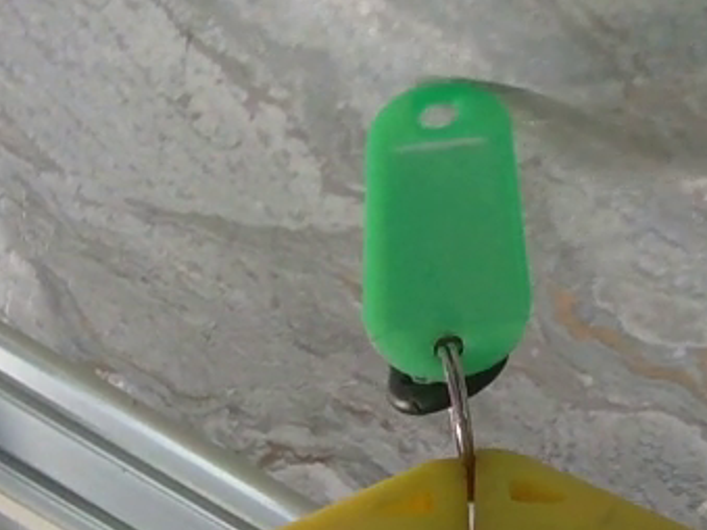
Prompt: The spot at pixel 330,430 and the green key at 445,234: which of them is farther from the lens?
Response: the spot at pixel 330,430

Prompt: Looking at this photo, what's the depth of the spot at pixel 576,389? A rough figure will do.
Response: roughly 148 mm

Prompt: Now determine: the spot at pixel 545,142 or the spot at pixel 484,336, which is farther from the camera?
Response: the spot at pixel 545,142

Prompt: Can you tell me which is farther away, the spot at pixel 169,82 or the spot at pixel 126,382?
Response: the spot at pixel 126,382

